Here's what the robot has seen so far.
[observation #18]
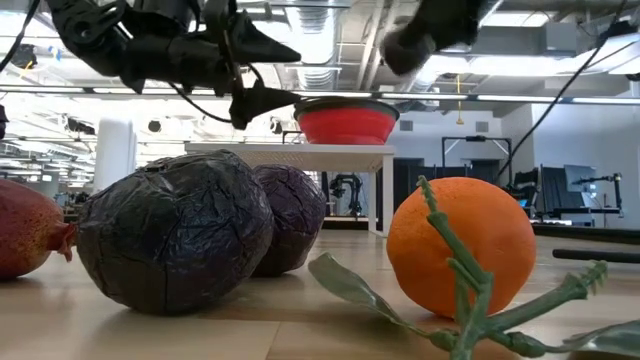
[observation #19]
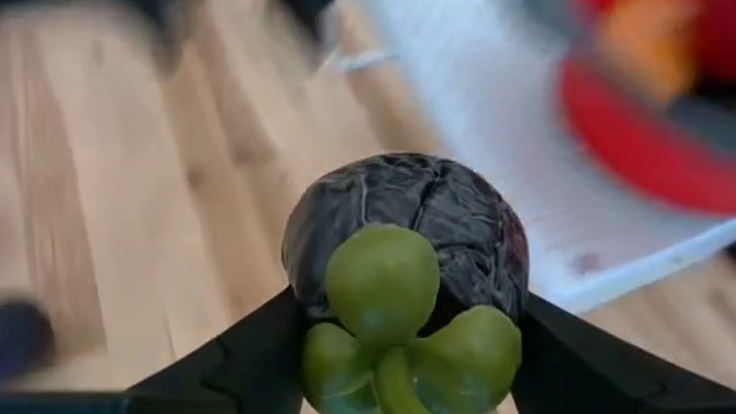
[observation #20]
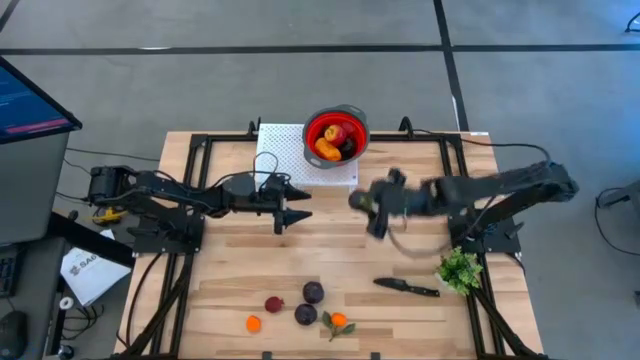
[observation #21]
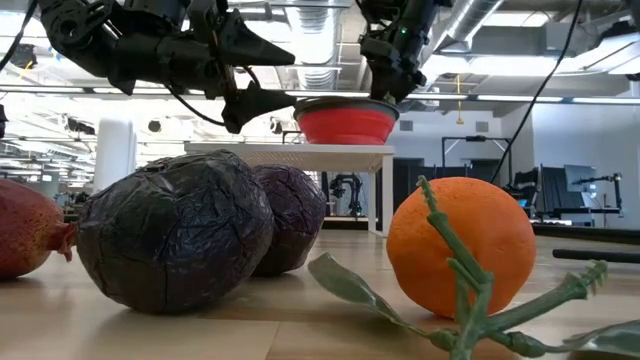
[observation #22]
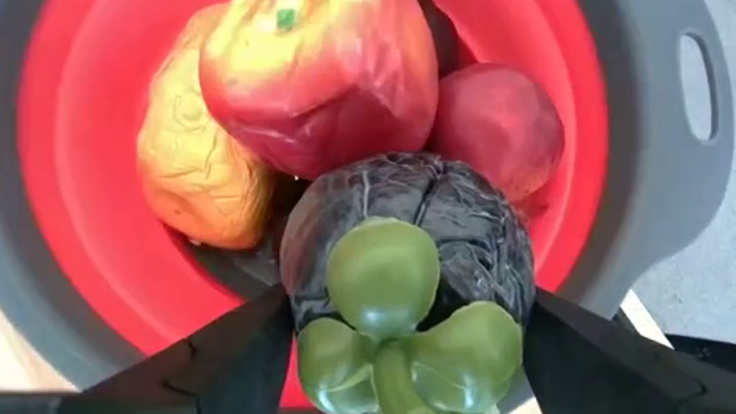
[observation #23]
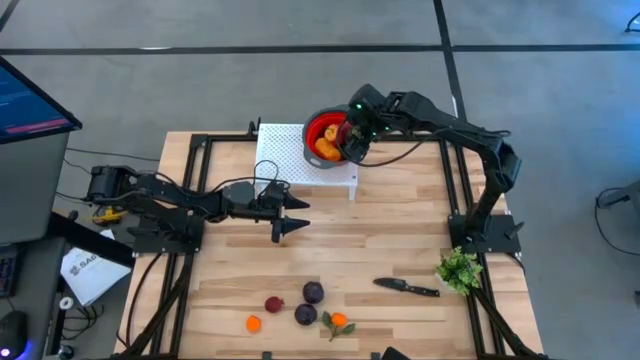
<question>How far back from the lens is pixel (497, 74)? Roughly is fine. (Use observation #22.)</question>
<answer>13 centimeters</answer>
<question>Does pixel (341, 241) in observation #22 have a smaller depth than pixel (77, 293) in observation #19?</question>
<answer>Yes</answer>
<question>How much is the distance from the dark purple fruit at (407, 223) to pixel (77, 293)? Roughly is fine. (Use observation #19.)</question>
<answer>34 centimeters</answer>
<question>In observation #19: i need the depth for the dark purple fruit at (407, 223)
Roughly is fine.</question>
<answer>9 centimeters</answer>
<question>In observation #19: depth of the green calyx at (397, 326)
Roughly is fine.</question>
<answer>8 centimeters</answer>
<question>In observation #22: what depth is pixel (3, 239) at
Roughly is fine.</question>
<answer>11 centimeters</answer>
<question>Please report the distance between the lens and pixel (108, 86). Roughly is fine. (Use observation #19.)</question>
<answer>44 centimeters</answer>
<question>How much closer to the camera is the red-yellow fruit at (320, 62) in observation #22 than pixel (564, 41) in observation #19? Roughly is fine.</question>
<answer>9 centimeters</answer>
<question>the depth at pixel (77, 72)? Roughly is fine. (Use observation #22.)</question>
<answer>14 centimeters</answer>
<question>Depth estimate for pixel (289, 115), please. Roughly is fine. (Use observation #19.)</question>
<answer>43 centimeters</answer>
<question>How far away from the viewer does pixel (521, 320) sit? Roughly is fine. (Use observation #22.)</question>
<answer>9 centimeters</answer>
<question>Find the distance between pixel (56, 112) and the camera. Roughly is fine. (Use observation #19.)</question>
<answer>42 centimeters</answer>
